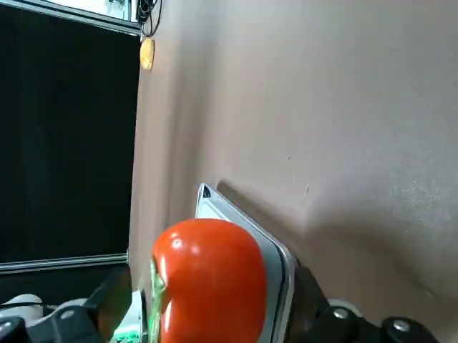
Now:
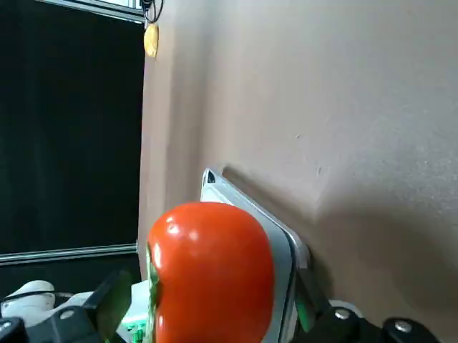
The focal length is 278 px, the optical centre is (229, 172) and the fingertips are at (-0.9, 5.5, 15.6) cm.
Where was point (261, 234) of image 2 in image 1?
[256, 249]
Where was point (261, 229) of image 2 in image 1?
[256, 244]
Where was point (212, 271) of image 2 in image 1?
[212, 281]
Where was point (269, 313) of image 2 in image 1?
[262, 318]
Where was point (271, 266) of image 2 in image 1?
[264, 276]
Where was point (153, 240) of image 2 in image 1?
[159, 254]
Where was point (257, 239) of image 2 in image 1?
[252, 253]
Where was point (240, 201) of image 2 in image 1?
[233, 215]
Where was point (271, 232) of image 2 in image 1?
[264, 246]
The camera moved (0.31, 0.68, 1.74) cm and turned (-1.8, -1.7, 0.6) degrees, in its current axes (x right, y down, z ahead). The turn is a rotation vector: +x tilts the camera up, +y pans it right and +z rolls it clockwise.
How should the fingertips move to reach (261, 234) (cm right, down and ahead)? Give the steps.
Match in image 1: (256, 249)
Lens distortion: small
Corrected for the turn = (256, 249) rotated by (1.8, 1.7, -0.6) degrees = (265, 240)
Shift in y = 240 - 234 = 6 px, too small to triangulate
Depth: about 14.5 cm
Right of the camera = (x - centre x) * depth / focal length = (261 - 229) * 14.5 / 278 = 1.7 cm
Down from the camera = (y - centre y) * depth / focal length = (234 - 172) * 14.5 / 278 = 3.2 cm
From the fingertips = (right, down, depth) - fingertips = (1.7, 3.2, 14.5) - (-0.9, 5.5, 15.6) = (2.6, -2.3, -1.1) cm
Between the fingers? no
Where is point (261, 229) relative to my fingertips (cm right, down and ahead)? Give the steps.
Match in image 1: (256, 244)
Lens distortion: small
Corrected for the turn = (256, 244) rotated by (1.8, 1.7, -0.6) degrees = (265, 235)
Shift in y = 235 - 229 = 6 px, too small to triangulate
Depth: about 15.0 cm
Right of the camera = (x - centre x) * depth / focal length = (261 - 229) * 15.0 / 278 = 1.7 cm
Down from the camera = (y - centre y) * depth / focal length = (229 - 172) * 15.0 / 278 = 3.1 cm
From the fingertips = (right, down, depth) - fingertips = (1.7, 3.1, 15.0) - (-0.9, 5.5, 15.6) = (2.6, -2.4, -0.6) cm
Between the fingers? no
